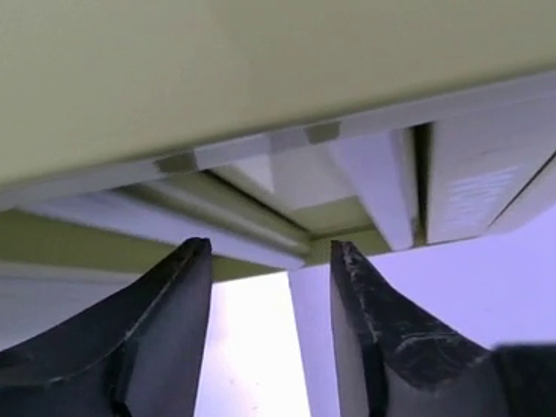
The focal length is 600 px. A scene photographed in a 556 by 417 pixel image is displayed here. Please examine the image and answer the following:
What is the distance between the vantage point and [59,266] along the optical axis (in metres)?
0.209

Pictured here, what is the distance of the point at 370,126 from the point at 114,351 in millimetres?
50

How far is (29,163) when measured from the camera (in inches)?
3.78

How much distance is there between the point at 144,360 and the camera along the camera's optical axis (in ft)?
0.245

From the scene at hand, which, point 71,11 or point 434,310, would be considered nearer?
point 71,11

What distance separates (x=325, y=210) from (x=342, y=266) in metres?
0.156

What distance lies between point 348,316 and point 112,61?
5.5cm

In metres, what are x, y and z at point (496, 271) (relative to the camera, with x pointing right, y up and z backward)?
(0.242, -0.069, -0.653)

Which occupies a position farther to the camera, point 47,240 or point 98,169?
point 47,240

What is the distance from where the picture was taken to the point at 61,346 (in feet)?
0.259

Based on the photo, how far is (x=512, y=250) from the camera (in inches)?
25.69

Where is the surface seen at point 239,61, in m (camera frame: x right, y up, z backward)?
(-0.006, 0.022, -0.089)

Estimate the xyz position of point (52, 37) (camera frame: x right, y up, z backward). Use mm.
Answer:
(-37, 28, -96)

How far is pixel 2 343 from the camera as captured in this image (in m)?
0.203

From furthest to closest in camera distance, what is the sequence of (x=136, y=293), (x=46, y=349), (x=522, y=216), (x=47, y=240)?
(x=522, y=216)
(x=47, y=240)
(x=136, y=293)
(x=46, y=349)

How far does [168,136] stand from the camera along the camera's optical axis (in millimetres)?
91

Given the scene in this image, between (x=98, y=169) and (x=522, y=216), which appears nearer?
(x=98, y=169)

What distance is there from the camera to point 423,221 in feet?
0.799

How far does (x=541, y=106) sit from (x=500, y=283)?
594 mm

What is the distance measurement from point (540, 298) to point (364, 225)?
39.5 centimetres

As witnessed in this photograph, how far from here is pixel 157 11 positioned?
9.2 centimetres

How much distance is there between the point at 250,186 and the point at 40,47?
0.120 metres

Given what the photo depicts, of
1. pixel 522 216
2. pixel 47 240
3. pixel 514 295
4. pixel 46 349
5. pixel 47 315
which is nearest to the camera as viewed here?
pixel 46 349
